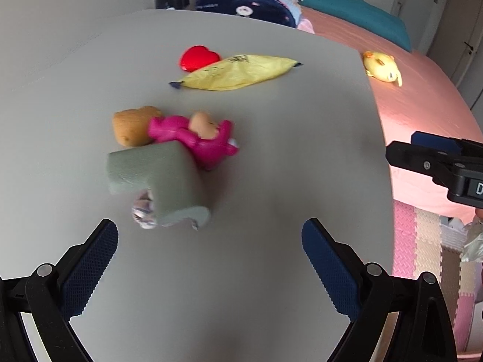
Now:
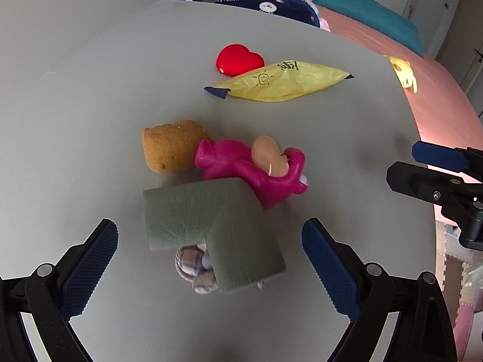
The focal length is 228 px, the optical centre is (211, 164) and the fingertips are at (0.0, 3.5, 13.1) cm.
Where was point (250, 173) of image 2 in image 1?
[185, 136]
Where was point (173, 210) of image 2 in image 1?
[127, 163]
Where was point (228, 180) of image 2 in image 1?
[168, 142]
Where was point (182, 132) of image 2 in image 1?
[141, 113]
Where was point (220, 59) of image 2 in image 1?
[183, 59]
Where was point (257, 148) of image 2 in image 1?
[194, 119]
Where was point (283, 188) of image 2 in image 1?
[213, 148]
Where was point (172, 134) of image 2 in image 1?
[133, 114]
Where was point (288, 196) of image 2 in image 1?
[223, 157]
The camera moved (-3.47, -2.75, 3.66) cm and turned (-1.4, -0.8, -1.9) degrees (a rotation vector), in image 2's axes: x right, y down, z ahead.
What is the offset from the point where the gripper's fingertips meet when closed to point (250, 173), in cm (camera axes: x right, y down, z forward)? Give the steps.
In image 1: (185, 136)
Lens distortion: small
Corrected for the turn = (185, 136) rotated by (1.4, 0.8, 1.9) degrees = (189, 130)
Shift in x = 189 - 250 = -61 px
Pixels from centre = 189 - 211 = -22 px
Depth = (focal length * move right - pixels from centre * move ahead) / shift = (228 * (-3.47) - (-22) * 3.66) / (-61) = (-791.16 - (-80.52)) / (-61) = -710.64 / (-61) = 11.6 cm
Right of the camera = (x - centre x) * depth / focal length = (250 - 211) * 11.6 / 228 = 2.0 cm
Down from the camera = (y - centre y) * depth / focal length = (173 - 164) * 11.6 / 228 = 0.5 cm
From the fingertips = (right, down, depth) - fingertips = (2.0, 0.5, 11.6) - (0.0, 3.5, 13.1) = (2.0, -3.0, -1.5) cm
Is that point where the fingertips would close? no
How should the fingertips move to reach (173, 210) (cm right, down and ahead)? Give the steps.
In image 1: (127, 163)
Lens distortion: small
Corrected for the turn = (127, 163) rotated by (1.4, 0.8, 1.9) degrees = (131, 155)
Shift in y = 155 - 210 = -55 px
Pixels from centre = 155 - 164 = -9 px
Depth = (focal length * move down - pixels from centre * move ahead) / shift = (228 * (-2.75) - (-9) * 3.66) / (-55) = (-627 - (-32.94)) / (-55) = -594.06 / (-55) = 10.8 cm
Right of the camera = (x - centre x) * depth / focal length = (173 - 211) * 10.8 / 228 = -1.8 cm
Down from the camera = (y - centre y) * depth / focal length = (210 - 164) * 10.8 / 228 = 2.2 cm
From the fingertips = (right, down, depth) - fingertips = (-1.8, 2.2, 10.8) - (0.0, 3.5, 13.1) = (-1.8, -1.3, -2.3) cm
Is that point where the fingertips would close? maybe
